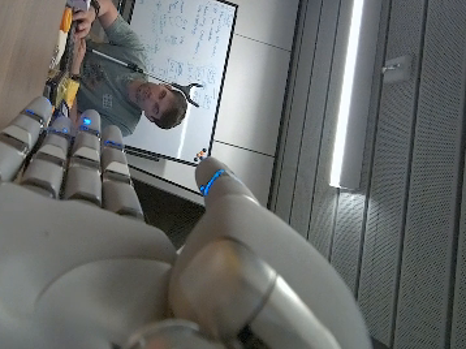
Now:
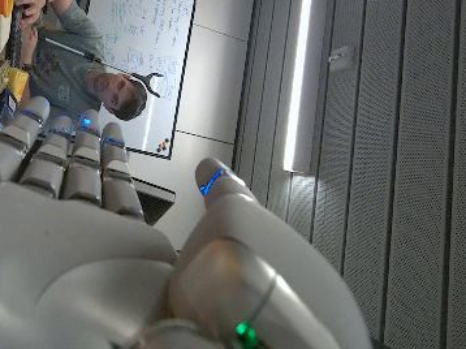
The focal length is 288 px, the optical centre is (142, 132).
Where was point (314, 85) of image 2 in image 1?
[365, 97]
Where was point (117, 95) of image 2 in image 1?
[158, 104]
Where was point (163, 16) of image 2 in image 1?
[203, 26]
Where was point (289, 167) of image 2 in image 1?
[336, 182]
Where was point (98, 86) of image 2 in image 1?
[140, 96]
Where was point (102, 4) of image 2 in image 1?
[143, 16]
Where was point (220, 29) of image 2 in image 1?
[261, 38]
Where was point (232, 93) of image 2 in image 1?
[273, 103]
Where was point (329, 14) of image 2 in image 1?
[384, 23]
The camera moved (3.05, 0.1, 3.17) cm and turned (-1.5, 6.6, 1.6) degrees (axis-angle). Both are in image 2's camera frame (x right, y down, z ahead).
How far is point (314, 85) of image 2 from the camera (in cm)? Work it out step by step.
Match in image 1: (365, 97)
Lens distortion: small
With the camera's turn undone = (365, 97) rotated by (1.5, -6.6, -1.6) degrees = (316, 87)
Parallax in x = 316 - 314 = 2 px, too small to triangulate
Depth ≈ 178.4 cm
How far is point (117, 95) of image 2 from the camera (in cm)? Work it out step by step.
Match in image 1: (158, 104)
Lens distortion: small
With the camera's turn undone = (158, 104) rotated by (1.5, -6.6, -1.6) degrees = (124, 96)
Parallax in x = 124 - 117 = 7 px, too small to triangulate
Depth ≈ 128.3 cm
